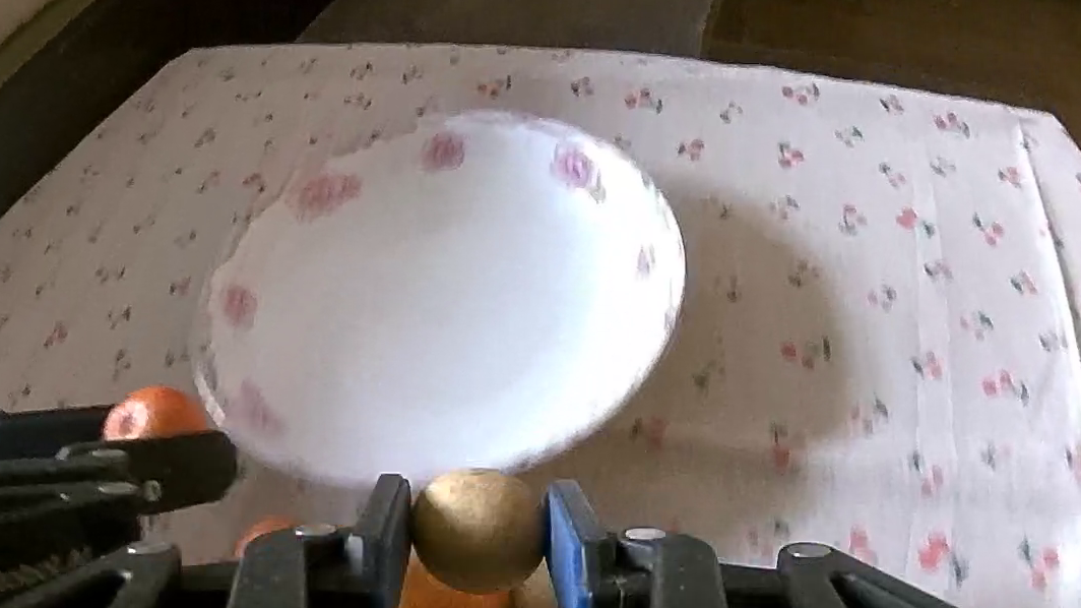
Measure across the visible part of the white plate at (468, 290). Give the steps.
Real size ~ 18.2 cm
Opposite edges: (195, 332), (684, 265)
Size in the image = sqrt((684 - 195)**2 + (332 - 265)**2) = 494 px
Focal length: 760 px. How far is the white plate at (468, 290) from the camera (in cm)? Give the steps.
Depth = focal length * real size / size in the image = 760 * 18.2 / 494 = 28.0 cm
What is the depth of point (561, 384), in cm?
26.5
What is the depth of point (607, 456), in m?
0.252
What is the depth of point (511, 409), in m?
0.263
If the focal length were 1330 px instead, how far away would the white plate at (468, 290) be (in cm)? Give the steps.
Depth = focal length * real size / size in the image = 1330 * 18.2 / 494 = 49.0 cm
